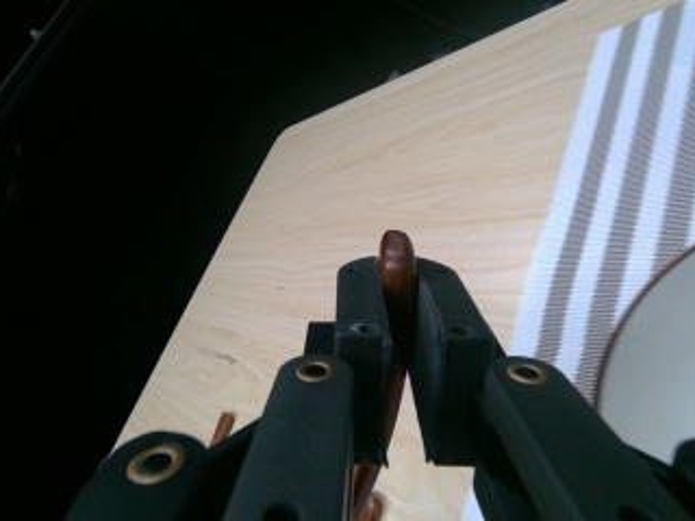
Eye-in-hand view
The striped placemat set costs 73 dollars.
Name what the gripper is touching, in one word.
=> Stick
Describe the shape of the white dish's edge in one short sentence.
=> The edge of the white dish is curved and looks round.
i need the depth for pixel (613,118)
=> The camera depth at pixel (613,118) is 271 mm.
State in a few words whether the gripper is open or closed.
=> Mostly closed
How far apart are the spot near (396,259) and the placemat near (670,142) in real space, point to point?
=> The spot near (396,259) and the placemat near (670,142) are 216 mm apart.
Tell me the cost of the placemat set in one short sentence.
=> The placemat set costs 73 dollars.
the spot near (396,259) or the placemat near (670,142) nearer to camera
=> In this photo, of the spot near (396,259) and the placemat near (670,142), the one closer to the camera is the spot near (396,259).
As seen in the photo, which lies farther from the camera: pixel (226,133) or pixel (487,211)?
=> When pixel (226,133) and pixel (487,211) are compared by camera distance, the farther is pixel (226,133).
